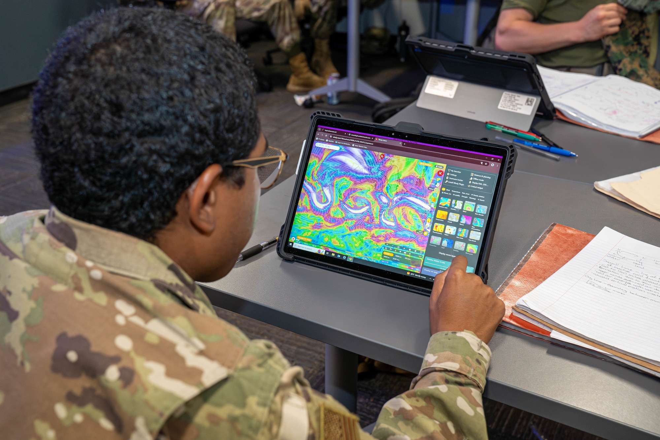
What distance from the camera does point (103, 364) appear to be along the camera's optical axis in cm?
45

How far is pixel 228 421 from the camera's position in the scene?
46cm

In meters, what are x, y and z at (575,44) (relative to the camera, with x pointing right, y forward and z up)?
(0.82, 1.78, 0.59)

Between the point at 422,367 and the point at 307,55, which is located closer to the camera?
the point at 422,367

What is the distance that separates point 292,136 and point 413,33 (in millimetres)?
2015

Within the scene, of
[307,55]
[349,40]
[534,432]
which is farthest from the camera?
[307,55]

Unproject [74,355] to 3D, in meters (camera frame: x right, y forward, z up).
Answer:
(-0.22, 0.46, -0.12)

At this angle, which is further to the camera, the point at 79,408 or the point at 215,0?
the point at 215,0

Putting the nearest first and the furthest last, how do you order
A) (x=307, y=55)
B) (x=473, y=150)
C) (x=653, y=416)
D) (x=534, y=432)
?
(x=653, y=416) → (x=473, y=150) → (x=534, y=432) → (x=307, y=55)

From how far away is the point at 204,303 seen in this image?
1.89 feet

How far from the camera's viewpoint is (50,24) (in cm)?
370

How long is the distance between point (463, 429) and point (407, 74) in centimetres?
369

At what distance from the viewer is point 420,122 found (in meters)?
1.40

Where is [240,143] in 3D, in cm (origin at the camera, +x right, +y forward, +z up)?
(-10, 57, 8)

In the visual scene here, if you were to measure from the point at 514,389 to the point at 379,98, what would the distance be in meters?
2.82

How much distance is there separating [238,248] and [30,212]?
0.26 meters

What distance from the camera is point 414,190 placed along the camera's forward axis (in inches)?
33.5

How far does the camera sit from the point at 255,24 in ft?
11.8

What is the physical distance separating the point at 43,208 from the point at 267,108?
5.09ft

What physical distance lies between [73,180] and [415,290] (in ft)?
1.68

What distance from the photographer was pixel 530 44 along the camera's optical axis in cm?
181

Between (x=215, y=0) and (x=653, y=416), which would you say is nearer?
(x=653, y=416)

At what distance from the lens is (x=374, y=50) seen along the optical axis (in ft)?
14.9
